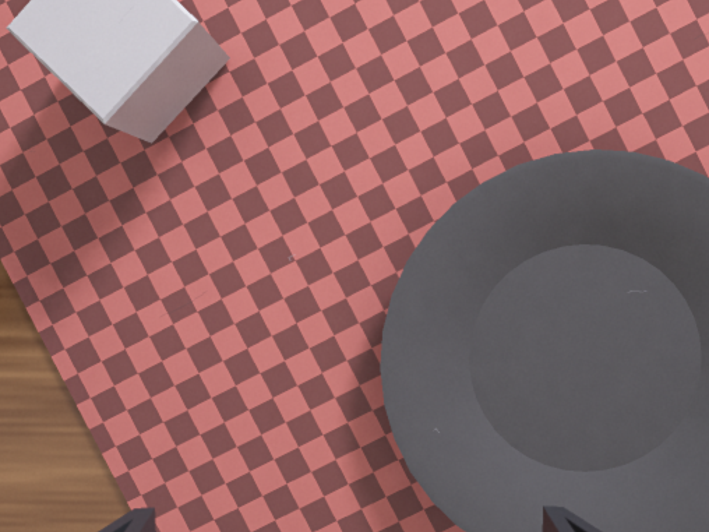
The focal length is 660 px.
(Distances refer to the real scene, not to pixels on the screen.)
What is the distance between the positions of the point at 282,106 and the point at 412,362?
11.5 cm

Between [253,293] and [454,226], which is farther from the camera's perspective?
[253,293]

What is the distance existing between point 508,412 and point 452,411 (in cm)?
2.3

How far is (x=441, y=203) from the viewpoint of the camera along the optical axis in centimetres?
26.7

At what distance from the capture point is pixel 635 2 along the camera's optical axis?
0.26 meters

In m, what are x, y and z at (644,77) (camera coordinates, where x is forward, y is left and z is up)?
(0.261, -0.114, 0.074)

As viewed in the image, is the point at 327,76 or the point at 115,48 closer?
the point at 115,48

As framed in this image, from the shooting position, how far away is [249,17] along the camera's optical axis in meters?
0.27

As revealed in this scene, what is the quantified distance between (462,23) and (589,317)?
127 mm

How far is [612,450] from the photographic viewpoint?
0.863ft

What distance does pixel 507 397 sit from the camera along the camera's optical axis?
0.26 meters

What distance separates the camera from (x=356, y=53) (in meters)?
0.27

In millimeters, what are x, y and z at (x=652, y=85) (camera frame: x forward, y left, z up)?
(261, -117, 71)

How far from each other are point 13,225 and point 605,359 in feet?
0.81

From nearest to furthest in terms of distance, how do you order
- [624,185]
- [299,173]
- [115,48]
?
[115,48]
[624,185]
[299,173]

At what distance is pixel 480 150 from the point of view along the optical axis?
0.27m

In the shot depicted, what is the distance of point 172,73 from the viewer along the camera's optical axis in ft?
0.78

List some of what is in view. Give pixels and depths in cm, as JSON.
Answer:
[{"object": "plate", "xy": [561, 349], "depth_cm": 26.2}, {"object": "cube", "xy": [123, 56], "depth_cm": 22.4}]
